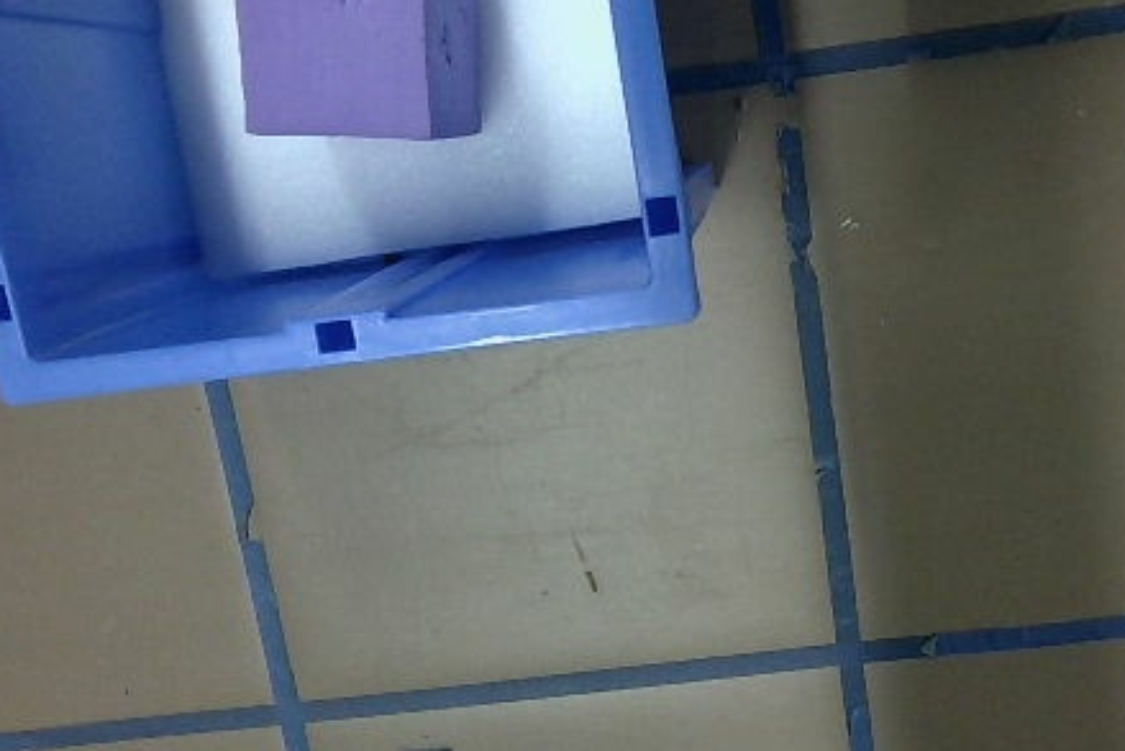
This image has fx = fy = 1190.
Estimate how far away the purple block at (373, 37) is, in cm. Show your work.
Actual span ≈ 7.3 cm
Opposite edges: (239, 37), (475, 37)
Apparent span = 475 - 239 = 236 px
Distance = focal length × actual span / apparent span = 1190 × 7.3 / 236 = 36.8 cm
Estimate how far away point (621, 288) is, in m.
0.327
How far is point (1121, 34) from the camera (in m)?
0.432
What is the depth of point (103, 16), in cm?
38.3
